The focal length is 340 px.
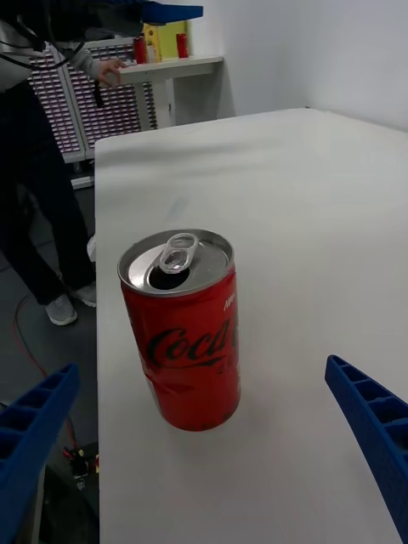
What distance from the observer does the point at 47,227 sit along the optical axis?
2.342 meters

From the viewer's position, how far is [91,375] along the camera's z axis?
1.236m

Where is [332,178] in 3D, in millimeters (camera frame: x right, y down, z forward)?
(191, -139, 481)

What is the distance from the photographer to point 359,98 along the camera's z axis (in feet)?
2.502

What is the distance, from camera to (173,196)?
0.479 metres

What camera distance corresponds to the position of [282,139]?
68.1cm

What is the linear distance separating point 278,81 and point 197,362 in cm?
119.2

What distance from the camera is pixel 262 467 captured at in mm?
168

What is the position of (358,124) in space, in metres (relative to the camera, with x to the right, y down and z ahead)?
(0.348, -0.331, 0.730)

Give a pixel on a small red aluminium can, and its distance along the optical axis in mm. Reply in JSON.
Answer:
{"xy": [186, 332], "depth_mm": 140}

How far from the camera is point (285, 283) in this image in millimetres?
291

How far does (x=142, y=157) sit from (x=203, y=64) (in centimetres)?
118.3

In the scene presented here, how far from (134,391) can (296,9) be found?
1116 mm

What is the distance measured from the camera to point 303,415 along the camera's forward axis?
0.190 m

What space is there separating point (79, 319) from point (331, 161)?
1274mm

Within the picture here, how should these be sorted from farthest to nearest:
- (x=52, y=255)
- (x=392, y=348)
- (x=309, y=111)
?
(x=52, y=255) → (x=309, y=111) → (x=392, y=348)

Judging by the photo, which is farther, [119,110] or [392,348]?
[119,110]
